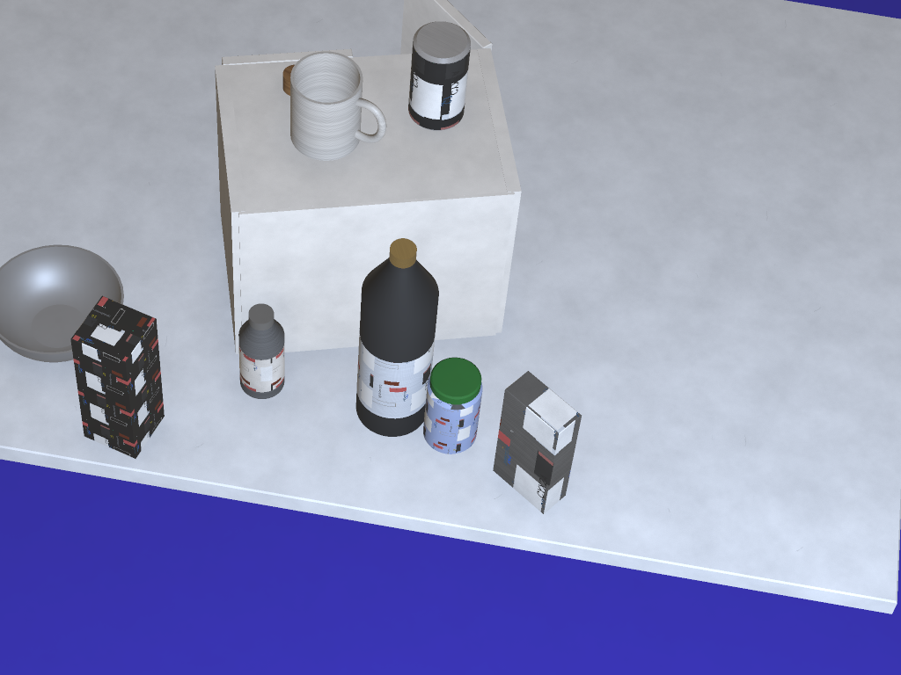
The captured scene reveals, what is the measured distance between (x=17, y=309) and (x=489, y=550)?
37.58 inches

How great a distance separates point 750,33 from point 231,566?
3.647ft

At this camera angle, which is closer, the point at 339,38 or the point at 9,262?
the point at 9,262

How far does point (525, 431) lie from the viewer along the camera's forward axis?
242.3 cm

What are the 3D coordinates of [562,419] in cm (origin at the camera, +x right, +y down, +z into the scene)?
(12.6, 9.3, 238.1)

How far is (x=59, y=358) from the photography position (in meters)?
2.537

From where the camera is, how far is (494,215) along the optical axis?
2463 mm

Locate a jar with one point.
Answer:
(452, 405)

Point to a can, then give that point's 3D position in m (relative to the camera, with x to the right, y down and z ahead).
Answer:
(439, 76), at (-0.013, -0.298, 2.406)

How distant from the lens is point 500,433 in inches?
97.30

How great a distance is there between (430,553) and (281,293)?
33.38 inches

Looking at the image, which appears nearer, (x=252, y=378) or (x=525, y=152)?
(x=252, y=378)

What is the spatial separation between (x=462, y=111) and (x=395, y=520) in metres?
0.490

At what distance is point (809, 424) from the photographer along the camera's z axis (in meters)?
2.610

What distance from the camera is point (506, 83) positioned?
9.561 ft

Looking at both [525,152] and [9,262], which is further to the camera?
[525,152]

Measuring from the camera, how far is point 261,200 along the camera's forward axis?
2.407 meters

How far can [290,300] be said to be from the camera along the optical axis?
2538mm

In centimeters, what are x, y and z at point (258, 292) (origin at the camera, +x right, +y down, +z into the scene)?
(-22.8, -5.4, 251.6)
